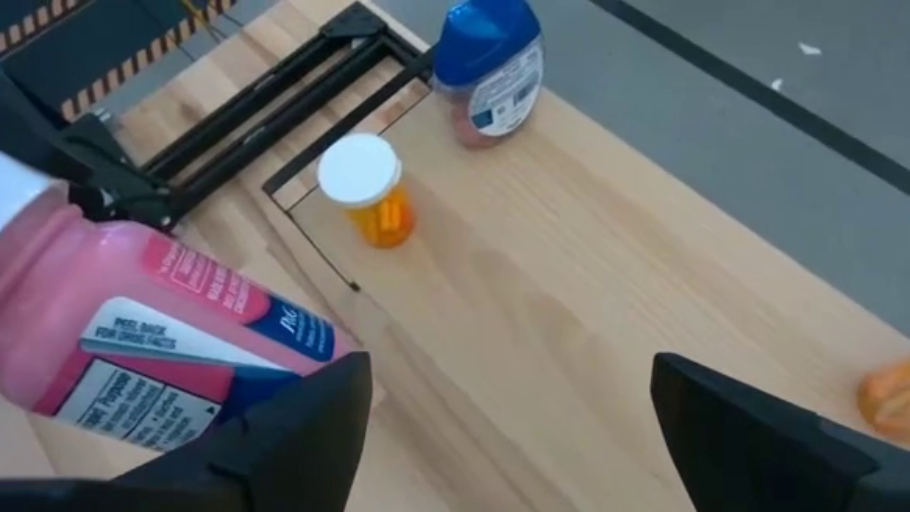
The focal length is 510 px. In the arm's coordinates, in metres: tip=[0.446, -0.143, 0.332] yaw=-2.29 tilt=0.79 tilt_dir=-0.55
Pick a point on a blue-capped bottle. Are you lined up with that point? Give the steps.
Blue-capped bottle: at (489, 71)
Going straight down, the gripper lands at: (546, 455)
Offset right in the picture ≈ -0.018 m
Offset up in the picture ≈ 0.204 m
Picture right, in the arm's axes = (cos(yaw), sin(yaw)) = (cos(-2.29), sin(-2.29)) = (-0.659, -0.752)
Picture up, in the arm's axes = (-sin(yaw), cos(yaw)) = (0.752, -0.659)
Move = offset right × picture right + offset up × picture up = -0.018 × (-0.659, -0.752) + 0.204 × (0.752, -0.659) = (0.165, -0.121) m
Goal = tip + move = (0.446, -0.143) + (0.165, -0.121) = (0.611, -0.264) m
Length of the move = √(0.165² + (-0.121)²) = 0.205 m
Lined up (within 0.02 m)? 0.205 ≥ 0.02, so no
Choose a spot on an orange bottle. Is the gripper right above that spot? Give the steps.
Orange bottle: at (364, 186)
Going straight down, the gripper lands at: (546, 455)
Offset right in the picture ≈ -0.087 m
Offset up in the picture ≈ 0.135 m
Picture right, in the arm's axes = (cos(yaw), sin(yaw)) = (cos(-2.29), sin(-2.29)) = (-0.659, -0.752)
Picture up, in the arm's axes = (-sin(yaw), cos(yaw)) = (0.752, -0.659)
Move = offset right × picture right + offset up × picture up = -0.087 × (-0.659, -0.752) + 0.135 × (0.752, -0.659) = (0.159, -0.024) m
Goal = tip + move = (0.446, -0.143) + (0.159, -0.024) = (0.605, -0.167) m
Length of the move = √(0.159² + (-0.024)²) = 0.161 m
Lined up (within 0.02 m)? 0.161 ≥ 0.02, so no
